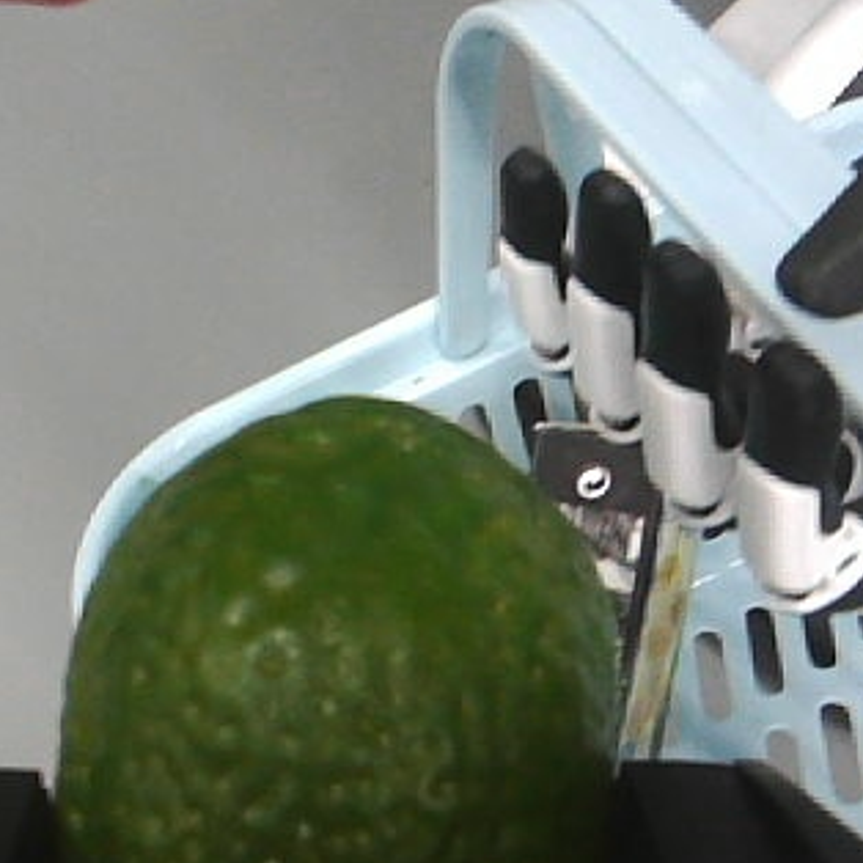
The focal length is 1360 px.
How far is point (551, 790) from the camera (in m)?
0.106
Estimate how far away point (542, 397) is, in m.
0.401
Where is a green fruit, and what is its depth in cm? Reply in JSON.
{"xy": [333, 765], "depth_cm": 10.0}
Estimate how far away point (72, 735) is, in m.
0.117
